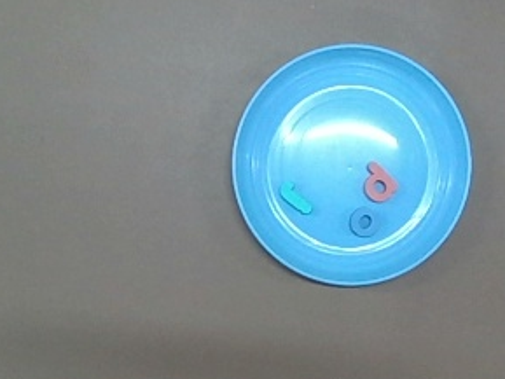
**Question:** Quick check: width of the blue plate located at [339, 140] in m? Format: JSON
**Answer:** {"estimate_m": 0.20}

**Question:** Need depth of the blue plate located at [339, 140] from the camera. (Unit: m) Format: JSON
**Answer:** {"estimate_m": 0.57}

